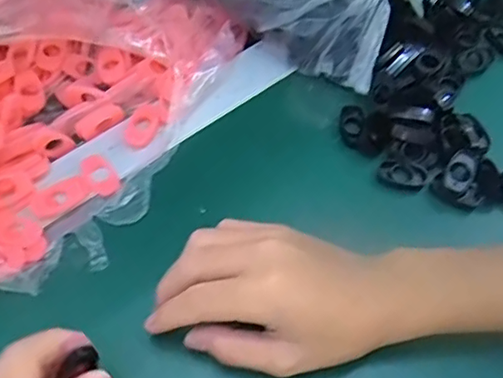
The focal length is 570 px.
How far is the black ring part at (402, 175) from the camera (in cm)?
38.3
